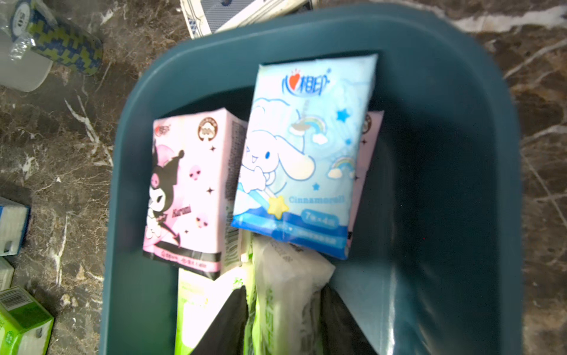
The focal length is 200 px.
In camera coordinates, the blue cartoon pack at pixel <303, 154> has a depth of 82 mm.
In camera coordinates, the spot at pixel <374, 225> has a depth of 125 mm.
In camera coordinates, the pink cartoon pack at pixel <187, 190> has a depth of 97 mm.
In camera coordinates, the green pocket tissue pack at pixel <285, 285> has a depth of 73 mm.
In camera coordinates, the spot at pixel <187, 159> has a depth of 98 mm.
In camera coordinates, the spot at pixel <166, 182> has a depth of 102 mm.
